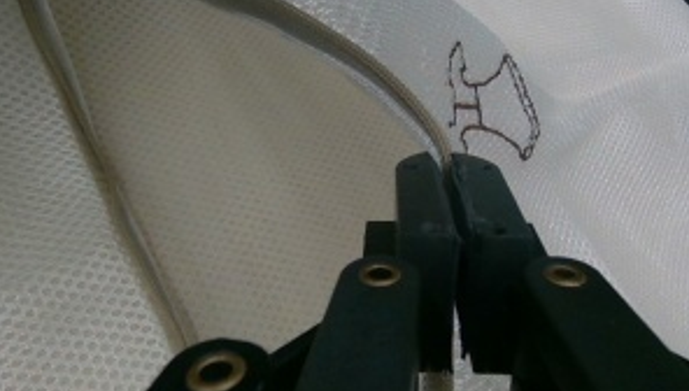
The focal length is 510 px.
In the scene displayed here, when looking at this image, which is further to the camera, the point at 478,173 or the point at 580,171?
the point at 580,171

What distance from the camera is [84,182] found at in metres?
0.217

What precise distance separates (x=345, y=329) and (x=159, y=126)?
0.623 feet

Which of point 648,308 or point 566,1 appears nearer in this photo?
point 648,308

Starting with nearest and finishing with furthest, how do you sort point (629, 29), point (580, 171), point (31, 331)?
point (31, 331), point (580, 171), point (629, 29)

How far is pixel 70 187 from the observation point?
0.215 meters

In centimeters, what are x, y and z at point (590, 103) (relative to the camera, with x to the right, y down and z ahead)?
(14.6, -5.4, 28.3)

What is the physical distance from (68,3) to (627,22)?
13.12 inches

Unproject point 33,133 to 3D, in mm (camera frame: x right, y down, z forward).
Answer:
(-128, -26, 222)

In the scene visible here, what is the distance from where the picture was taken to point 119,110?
22.9 centimetres

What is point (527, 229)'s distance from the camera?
79 millimetres

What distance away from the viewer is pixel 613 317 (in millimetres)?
61

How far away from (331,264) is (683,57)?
0.942 feet

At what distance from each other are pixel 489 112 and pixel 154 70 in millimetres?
162

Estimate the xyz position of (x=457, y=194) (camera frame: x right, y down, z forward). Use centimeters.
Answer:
(2.1, 0.0, 9.3)

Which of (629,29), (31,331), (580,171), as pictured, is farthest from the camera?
(629,29)

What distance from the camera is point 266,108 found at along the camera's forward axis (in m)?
0.231

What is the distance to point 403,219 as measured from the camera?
0.085 m

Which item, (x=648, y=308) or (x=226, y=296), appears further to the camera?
(x=648, y=308)

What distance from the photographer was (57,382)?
0.188 meters

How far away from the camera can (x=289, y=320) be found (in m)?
0.209

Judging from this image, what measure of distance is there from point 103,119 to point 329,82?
9.8 centimetres

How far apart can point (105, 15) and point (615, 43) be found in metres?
0.300
